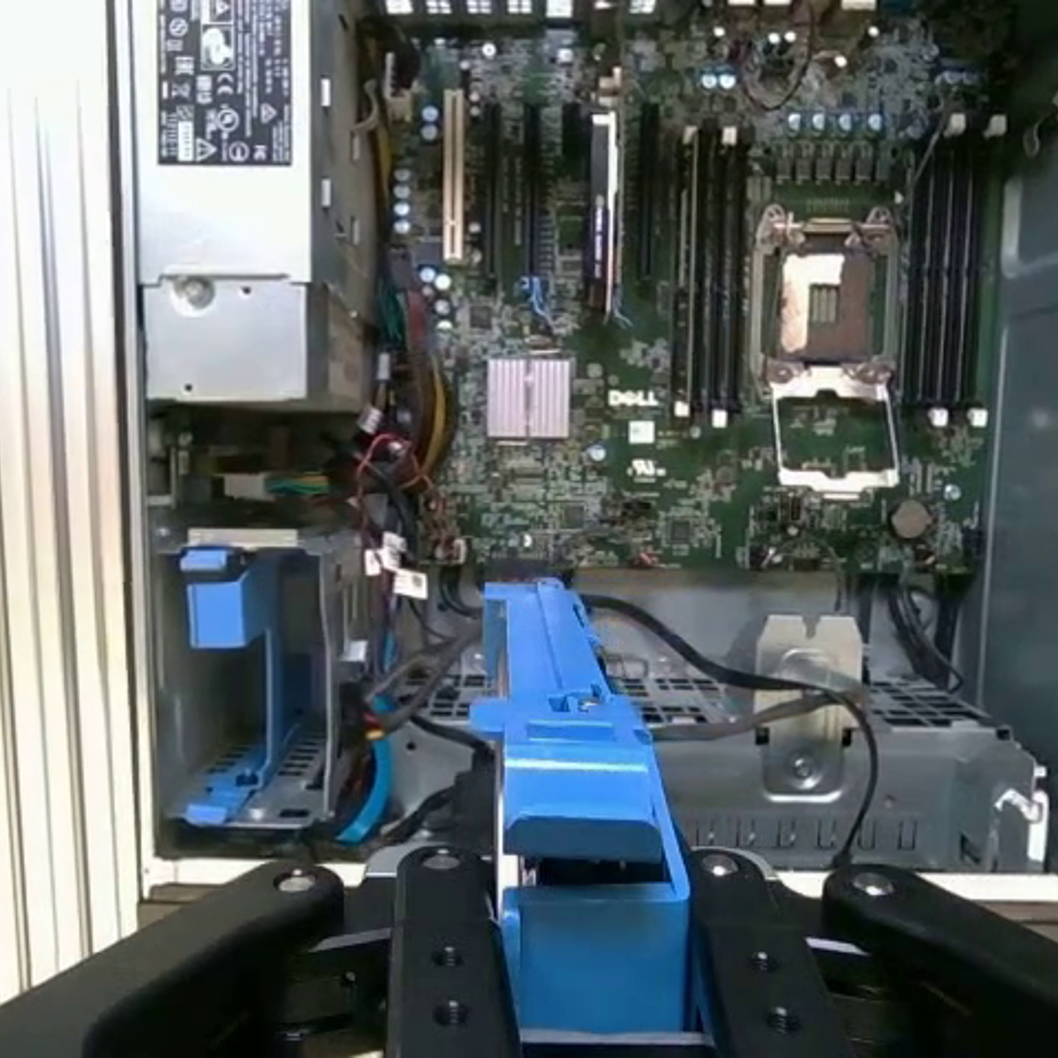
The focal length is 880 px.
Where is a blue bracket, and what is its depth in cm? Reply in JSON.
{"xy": [596, 953], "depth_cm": 10.3}
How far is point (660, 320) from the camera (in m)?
0.47
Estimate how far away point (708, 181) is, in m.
0.46
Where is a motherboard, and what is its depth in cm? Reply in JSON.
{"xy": [697, 236], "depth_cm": 46.1}
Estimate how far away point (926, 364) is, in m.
0.47
